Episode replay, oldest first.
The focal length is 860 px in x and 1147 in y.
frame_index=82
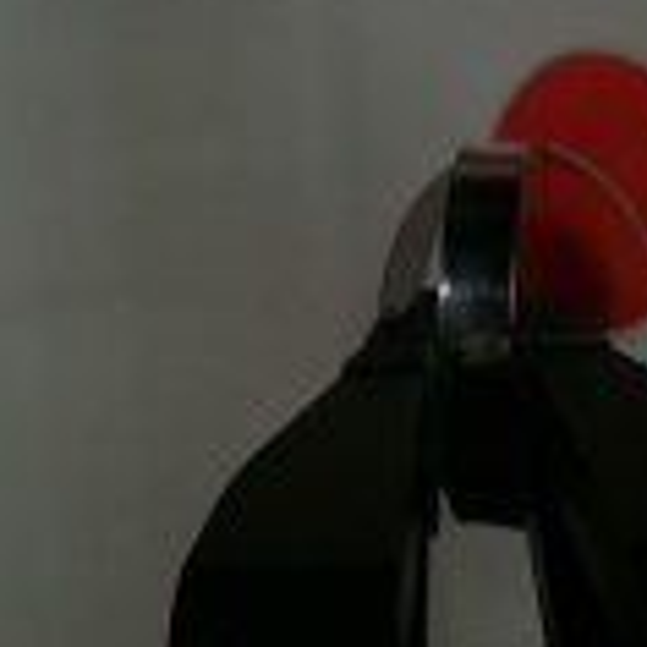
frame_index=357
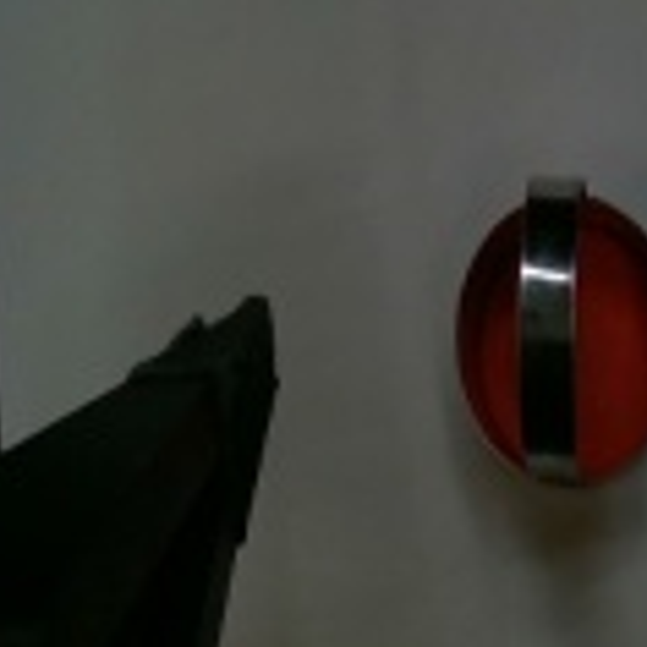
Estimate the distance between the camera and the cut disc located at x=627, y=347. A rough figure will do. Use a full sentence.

Looking through the camera, the cut disc located at x=627, y=347 is about 22 centimetres away.

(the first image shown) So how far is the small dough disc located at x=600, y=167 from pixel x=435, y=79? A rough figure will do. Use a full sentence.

Between the small dough disc located at x=600, y=167 and pixel x=435, y=79, the distance is 5 centimetres.

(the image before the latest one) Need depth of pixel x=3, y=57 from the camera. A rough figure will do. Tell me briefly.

Pixel x=3, y=57 sits 25 centimetres from the camera.

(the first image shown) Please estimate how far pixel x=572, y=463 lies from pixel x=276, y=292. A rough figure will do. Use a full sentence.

The real-world distance between pixel x=572, y=463 and pixel x=276, y=292 is approximately 15 centimetres.

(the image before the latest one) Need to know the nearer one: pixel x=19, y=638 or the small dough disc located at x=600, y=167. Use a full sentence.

Of the two, pixel x=19, y=638 and the small dough disc located at x=600, y=167, the one nearest the camera is the small dough disc located at x=600, y=167.

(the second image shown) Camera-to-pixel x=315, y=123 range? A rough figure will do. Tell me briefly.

The depth of pixel x=315, y=123 is 27 centimetres.

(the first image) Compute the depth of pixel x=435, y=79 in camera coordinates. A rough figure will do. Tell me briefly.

The scene depth at pixel x=435, y=79 is 22 centimetres.

